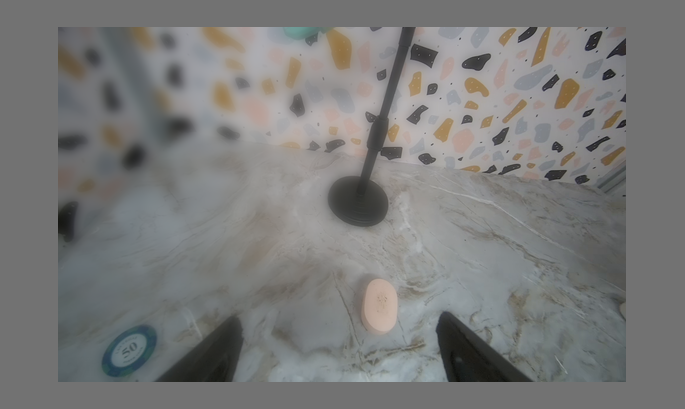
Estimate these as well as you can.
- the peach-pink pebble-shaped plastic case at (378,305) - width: 4.4 cm.
